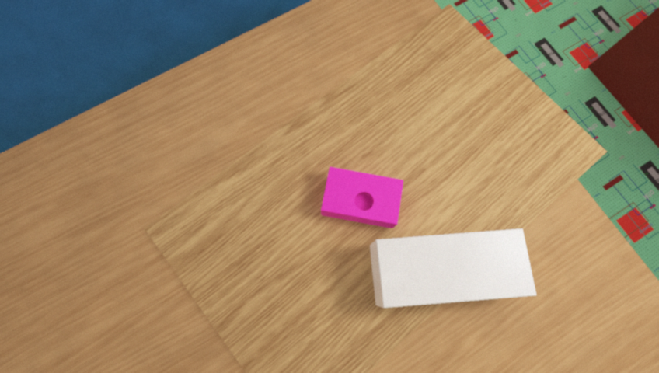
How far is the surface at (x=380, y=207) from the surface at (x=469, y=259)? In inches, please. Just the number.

4.0

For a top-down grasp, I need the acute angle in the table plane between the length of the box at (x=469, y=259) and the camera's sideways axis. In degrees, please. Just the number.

4

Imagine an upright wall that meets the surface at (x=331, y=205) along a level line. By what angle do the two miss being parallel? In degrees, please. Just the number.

90

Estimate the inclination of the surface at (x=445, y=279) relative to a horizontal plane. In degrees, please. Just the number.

0

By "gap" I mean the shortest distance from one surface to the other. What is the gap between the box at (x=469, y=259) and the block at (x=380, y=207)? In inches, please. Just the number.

0.7

